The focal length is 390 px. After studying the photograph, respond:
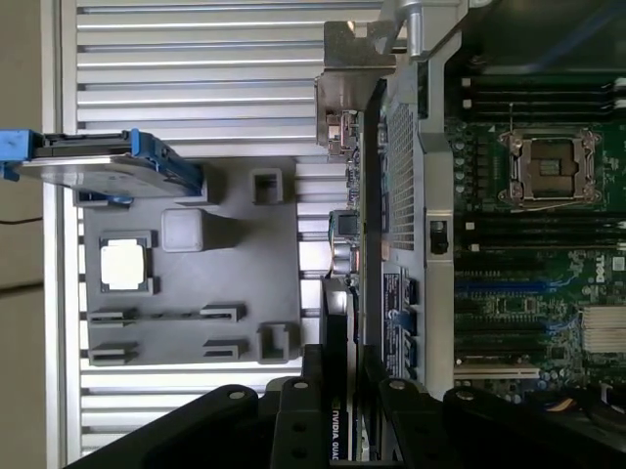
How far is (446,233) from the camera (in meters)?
0.225

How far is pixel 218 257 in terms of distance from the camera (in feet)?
1.280

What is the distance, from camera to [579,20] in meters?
0.286

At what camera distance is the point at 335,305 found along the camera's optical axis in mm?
155

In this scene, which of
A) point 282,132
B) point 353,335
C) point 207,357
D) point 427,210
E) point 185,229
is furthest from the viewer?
point 282,132

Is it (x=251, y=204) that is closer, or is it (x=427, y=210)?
(x=427, y=210)

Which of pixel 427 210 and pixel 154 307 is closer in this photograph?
pixel 427 210

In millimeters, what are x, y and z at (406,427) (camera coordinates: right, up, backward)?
(22, -44, -89)

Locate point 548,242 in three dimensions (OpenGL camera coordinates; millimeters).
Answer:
(228, -4, -372)

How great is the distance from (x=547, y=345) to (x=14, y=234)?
1418mm

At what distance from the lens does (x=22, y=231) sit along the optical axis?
1186 millimetres

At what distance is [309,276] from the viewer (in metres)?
0.396

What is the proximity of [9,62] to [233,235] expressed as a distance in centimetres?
133.4

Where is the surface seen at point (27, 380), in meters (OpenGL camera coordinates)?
(-0.914, -0.455, -1.223)

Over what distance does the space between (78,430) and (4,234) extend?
3.567 feet

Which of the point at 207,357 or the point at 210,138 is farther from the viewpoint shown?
the point at 210,138

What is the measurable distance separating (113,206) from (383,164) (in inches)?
10.24

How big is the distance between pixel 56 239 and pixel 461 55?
0.433 meters

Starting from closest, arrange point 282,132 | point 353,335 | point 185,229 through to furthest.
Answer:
point 353,335
point 185,229
point 282,132

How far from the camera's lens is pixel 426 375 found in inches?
8.88

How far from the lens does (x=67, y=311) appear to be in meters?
0.396

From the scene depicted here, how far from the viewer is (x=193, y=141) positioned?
39.5 centimetres

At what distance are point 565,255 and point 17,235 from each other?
55.87 inches
